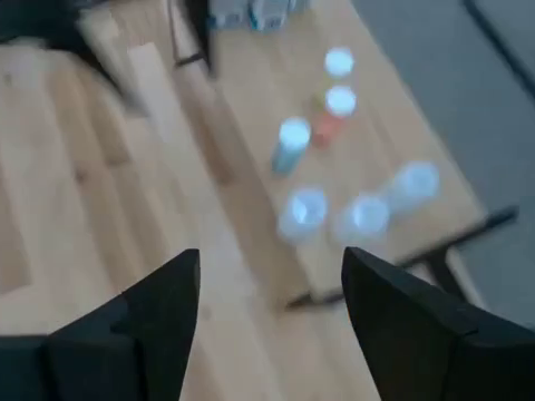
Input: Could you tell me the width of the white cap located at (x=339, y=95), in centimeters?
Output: 2.7 centimeters.
